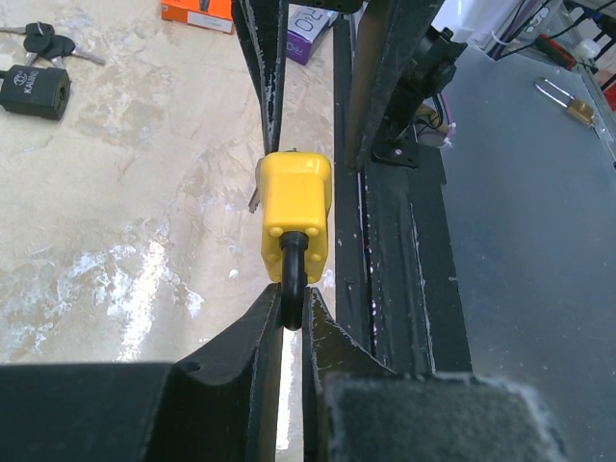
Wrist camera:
> Work out how far point (526, 412) is from the camera's viewpoint.
3.1 cm.
> Is point (154, 79) at less than 30 cm from the camera? Answer yes or no.
No.
> Distance from camera to point (20, 246): does it exceed 47 cm? Answer yes or no.
No.
> how far is it point (526, 412) to point (480, 98)
72.4 cm.
